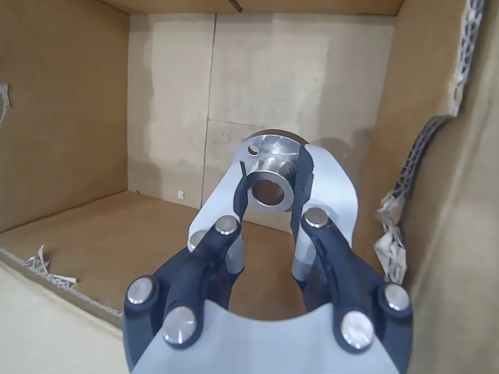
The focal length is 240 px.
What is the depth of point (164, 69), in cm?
27.0
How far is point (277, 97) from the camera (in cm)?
24.3
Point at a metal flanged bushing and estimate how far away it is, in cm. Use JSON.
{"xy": [270, 154], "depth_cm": 13.6}
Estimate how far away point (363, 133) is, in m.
0.23
